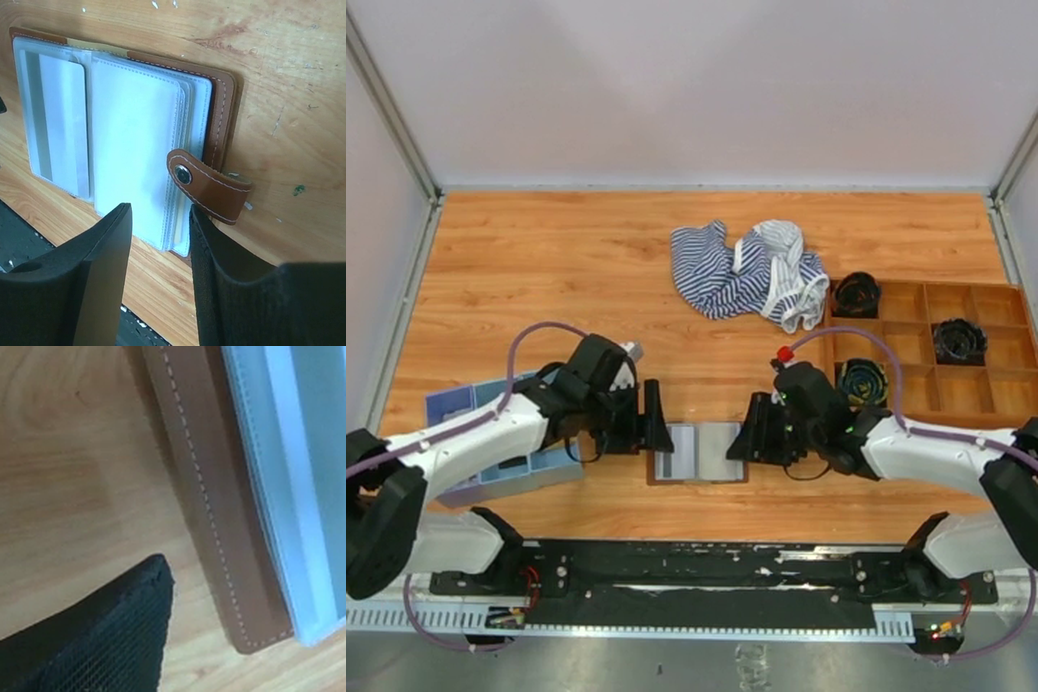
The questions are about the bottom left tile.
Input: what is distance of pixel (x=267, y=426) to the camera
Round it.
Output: 15 centimetres
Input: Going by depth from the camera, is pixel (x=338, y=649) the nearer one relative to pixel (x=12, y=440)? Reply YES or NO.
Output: NO
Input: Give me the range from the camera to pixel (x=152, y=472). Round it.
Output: 16 centimetres
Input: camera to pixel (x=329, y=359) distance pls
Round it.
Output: 14 centimetres
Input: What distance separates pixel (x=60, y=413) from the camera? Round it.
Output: 15 centimetres
